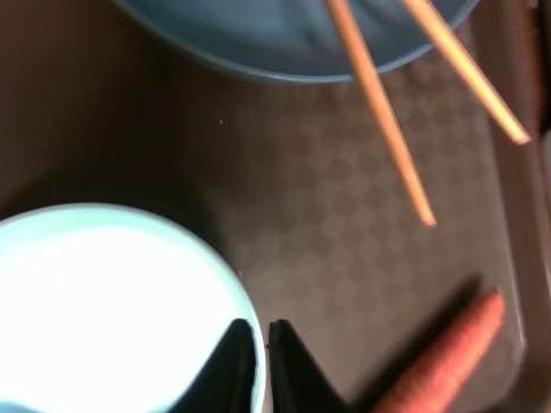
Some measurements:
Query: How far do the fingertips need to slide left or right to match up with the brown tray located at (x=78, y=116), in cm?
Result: Left by 7.7 cm
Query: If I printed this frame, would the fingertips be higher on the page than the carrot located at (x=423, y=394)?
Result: Yes
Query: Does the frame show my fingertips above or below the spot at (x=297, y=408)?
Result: Above
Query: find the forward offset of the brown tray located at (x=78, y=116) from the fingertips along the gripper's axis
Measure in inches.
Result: Approx. 3.6 in
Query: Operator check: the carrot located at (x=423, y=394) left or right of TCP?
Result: Right
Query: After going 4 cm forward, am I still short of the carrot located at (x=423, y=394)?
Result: Yes
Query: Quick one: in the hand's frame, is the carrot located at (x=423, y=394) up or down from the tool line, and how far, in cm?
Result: Down by 9.2 cm
